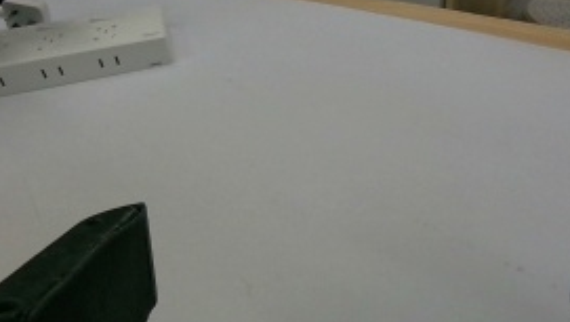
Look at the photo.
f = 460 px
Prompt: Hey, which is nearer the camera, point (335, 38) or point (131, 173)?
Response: Point (131, 173).

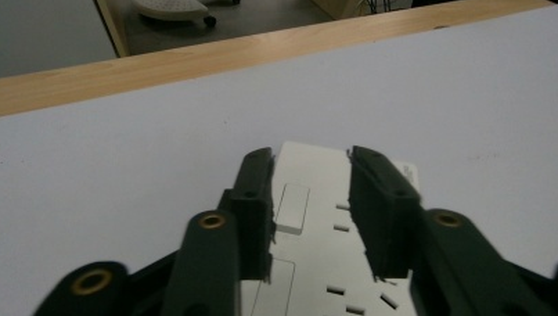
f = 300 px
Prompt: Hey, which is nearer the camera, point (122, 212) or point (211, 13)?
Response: Point (122, 212).

